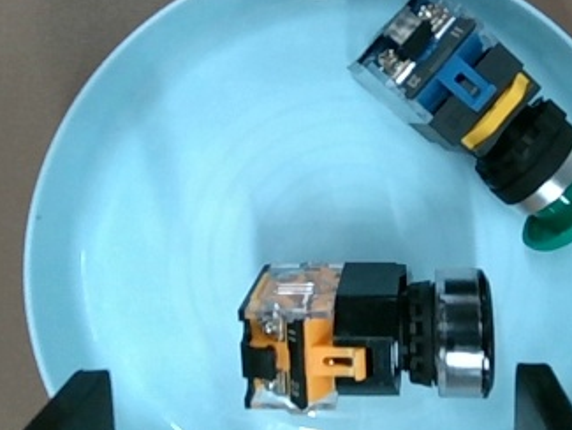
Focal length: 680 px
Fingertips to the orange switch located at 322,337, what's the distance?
0.016 metres.
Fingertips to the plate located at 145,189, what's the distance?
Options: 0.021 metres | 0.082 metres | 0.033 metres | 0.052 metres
0.082 metres
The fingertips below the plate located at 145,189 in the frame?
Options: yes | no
yes
